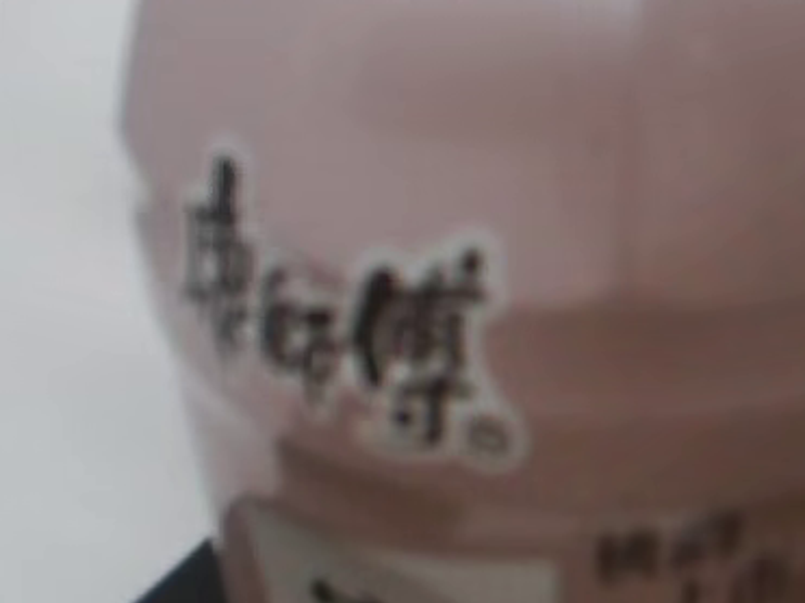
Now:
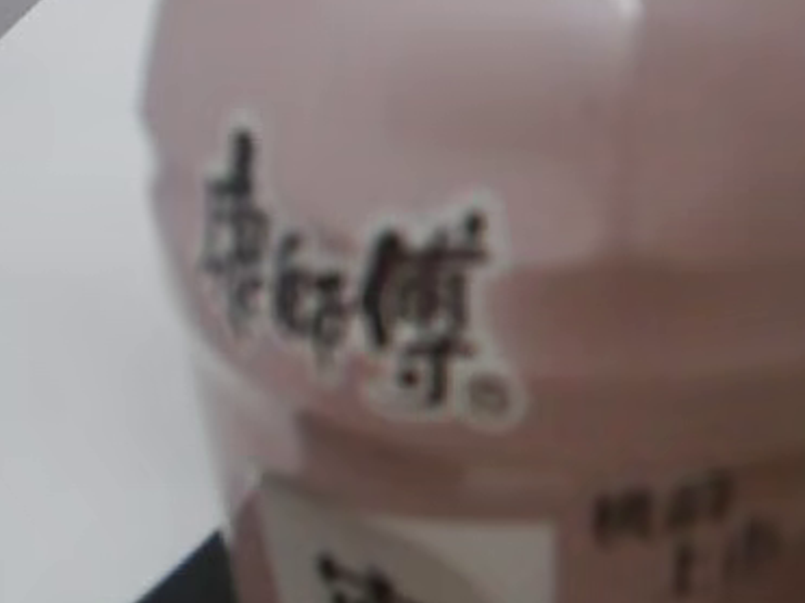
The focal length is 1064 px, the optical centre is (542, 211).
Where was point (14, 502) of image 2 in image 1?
[4, 459]
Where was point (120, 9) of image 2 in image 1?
out of view
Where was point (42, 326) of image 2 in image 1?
[35, 283]
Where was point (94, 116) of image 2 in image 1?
[91, 71]
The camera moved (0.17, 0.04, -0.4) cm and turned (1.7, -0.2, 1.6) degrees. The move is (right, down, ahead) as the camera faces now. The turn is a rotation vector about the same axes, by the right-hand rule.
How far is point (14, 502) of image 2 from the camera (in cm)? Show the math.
Same point in image 1: (4, 459)
Lens distortion: small
Without the rotation = (4, 459) rotated by (-1.7, 0.2, -1.6) degrees = (12, 507)
Shift in y = 507 - 502 = 5 px, too small to triangulate
Estimated depth ≈ 26.8 cm
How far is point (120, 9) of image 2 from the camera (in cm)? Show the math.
Same point in image 1: out of view, so can't triangulate
Estimated depth ≈ 44.9 cm
